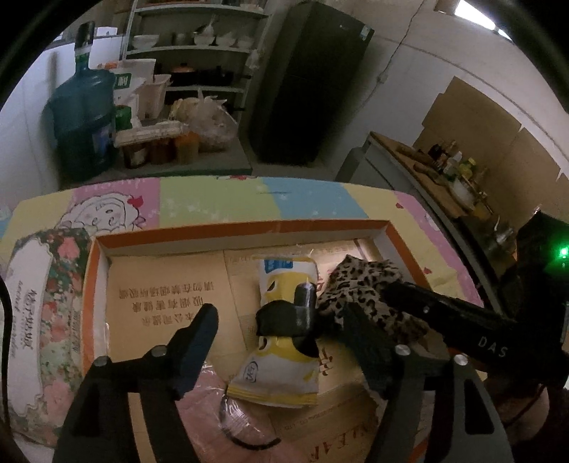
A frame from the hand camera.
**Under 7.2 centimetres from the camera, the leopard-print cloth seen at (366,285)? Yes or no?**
No

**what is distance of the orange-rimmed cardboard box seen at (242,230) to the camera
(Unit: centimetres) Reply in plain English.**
17.1 centimetres.

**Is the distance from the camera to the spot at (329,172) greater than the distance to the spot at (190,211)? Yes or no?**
Yes

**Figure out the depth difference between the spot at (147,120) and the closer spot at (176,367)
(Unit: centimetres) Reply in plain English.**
Approximately 75.4 centimetres.

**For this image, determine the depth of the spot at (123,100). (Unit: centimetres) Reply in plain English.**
Roughly 60.6 centimetres.

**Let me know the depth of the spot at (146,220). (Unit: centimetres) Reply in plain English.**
Maybe 17.9 centimetres.

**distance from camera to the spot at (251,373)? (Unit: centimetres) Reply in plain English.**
It's 11.0 centimetres away.

